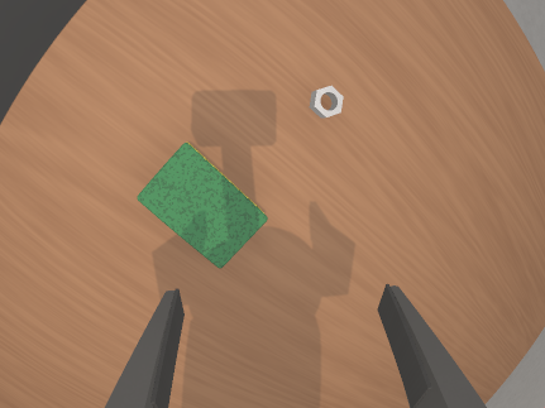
(1) Should the hand be moved left or right to match up with the sponge seen at [202, 206]?
Solution: left
(2) Identify whether the end effector should move up or down in the wrist image to point at the nut seen at [331, 96].
Solution: up
(3) Up or down in my own frame, to aim at the point at [372, 389]?
Solution: down
(4) If the hand keeps moving straight where it points, how far until the fingertips are level with the sponge seen at [202, 206]? Report lengths in inches.
Solution: 5.6 inches
(5) the point at [263, 164] less than 10 inches from the end effector fingertips
(yes/no)
Solution: yes
(6) For the fingers to point straight at the point at [226, 66], how much horizontal and vertical travel is needed? Report lengths in inches.
Solution: left 1.2 inches, up 2.0 inches
(7) how much left or right till im lined up with the nut seen at [331, 96]
Report lengths in inches.
Solution: right 2.4 inches
(8) How far back from the lens is the nut seen at [331, 96]? Report lengths in inches.
Solution: 10.9 inches
